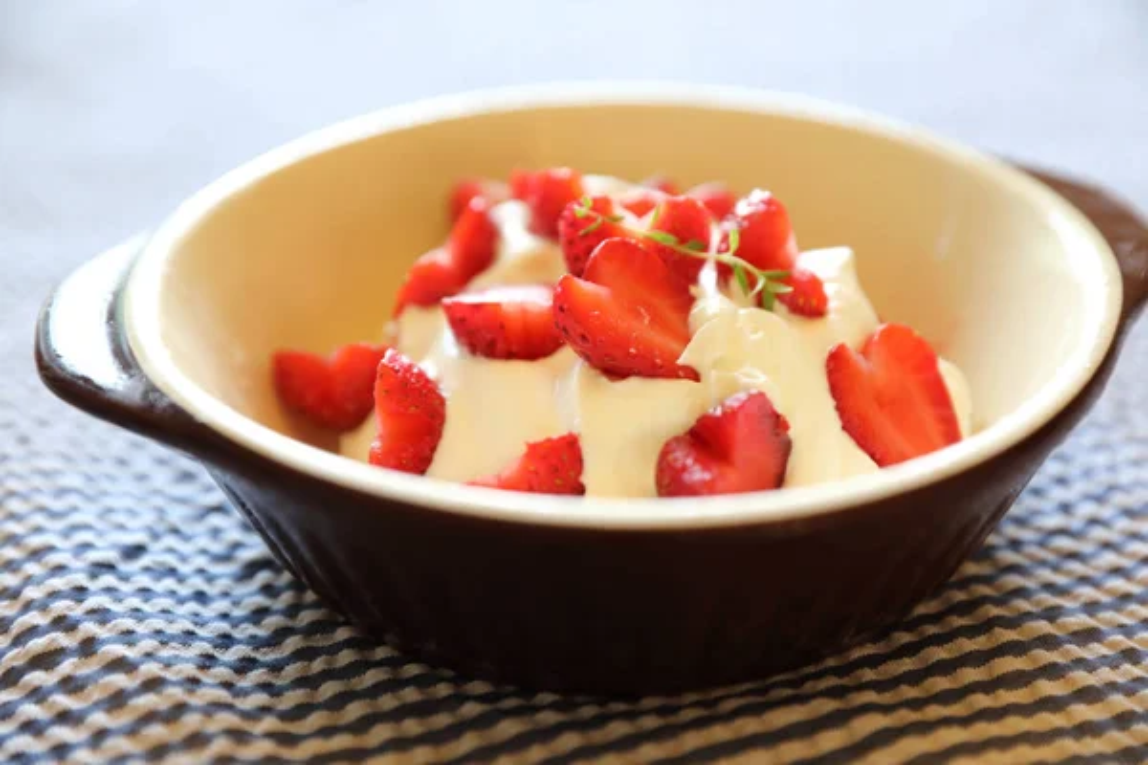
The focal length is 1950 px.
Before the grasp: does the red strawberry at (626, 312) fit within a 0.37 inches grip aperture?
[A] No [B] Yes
A
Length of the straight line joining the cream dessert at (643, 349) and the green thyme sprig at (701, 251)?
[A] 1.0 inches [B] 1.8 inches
A
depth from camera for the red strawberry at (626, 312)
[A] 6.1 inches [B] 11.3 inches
B
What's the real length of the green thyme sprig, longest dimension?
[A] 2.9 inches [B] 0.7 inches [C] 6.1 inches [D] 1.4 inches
D
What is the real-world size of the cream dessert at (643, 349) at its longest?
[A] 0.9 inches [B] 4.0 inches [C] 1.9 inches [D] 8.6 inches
B
